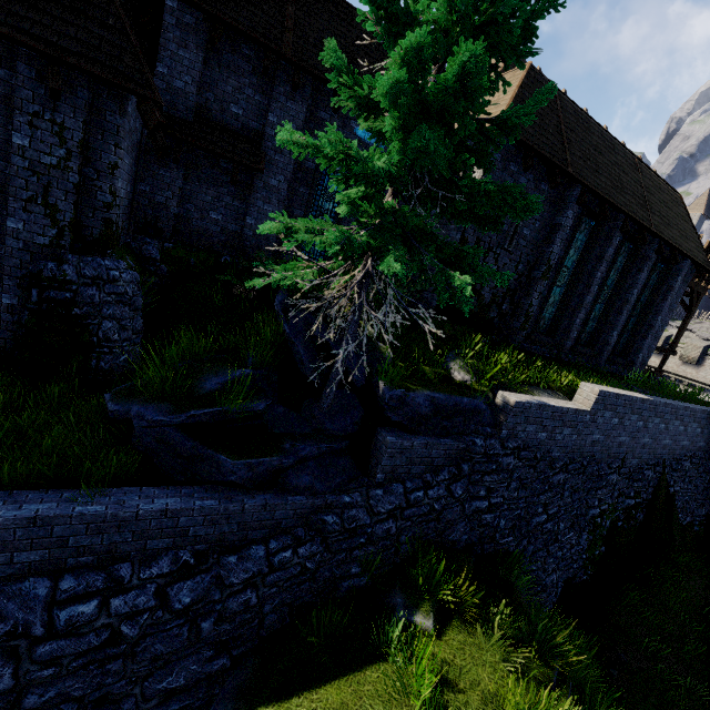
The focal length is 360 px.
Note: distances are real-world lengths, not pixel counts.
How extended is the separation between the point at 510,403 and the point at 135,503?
734cm

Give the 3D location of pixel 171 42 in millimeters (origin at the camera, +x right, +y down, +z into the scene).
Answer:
(-4655, -7917, 9000)

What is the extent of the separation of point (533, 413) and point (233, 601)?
7.16 metres

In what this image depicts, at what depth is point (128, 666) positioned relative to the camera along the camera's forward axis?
16.7 ft

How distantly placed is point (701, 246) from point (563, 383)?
13.8m

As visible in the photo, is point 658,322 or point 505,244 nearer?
point 505,244

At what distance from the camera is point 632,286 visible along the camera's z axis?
51.0 ft

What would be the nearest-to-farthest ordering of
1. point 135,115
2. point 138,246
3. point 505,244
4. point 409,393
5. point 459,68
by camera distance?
point 459,68
point 409,393
point 135,115
point 138,246
point 505,244

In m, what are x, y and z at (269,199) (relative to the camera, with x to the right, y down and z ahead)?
(-2.70, -4.90, 11.16)

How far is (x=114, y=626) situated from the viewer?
4938 millimetres

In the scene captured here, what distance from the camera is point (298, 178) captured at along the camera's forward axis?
1152 cm

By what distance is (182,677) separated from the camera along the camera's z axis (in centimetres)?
552

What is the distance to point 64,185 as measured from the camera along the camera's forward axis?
6.84 m

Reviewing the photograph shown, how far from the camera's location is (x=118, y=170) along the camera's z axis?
288 inches

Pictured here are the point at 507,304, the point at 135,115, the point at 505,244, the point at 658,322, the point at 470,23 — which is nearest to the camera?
the point at 470,23

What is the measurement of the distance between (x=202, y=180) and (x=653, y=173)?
1938cm

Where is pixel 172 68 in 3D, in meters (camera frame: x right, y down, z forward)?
(-4.72, -7.42, 9.18)

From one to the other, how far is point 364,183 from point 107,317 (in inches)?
241

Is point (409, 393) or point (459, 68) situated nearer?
point (459, 68)

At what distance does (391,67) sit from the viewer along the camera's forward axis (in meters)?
4.15

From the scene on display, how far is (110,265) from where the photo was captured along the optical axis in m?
7.51

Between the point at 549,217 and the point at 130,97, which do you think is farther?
the point at 549,217

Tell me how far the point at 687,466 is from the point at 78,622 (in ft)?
60.4
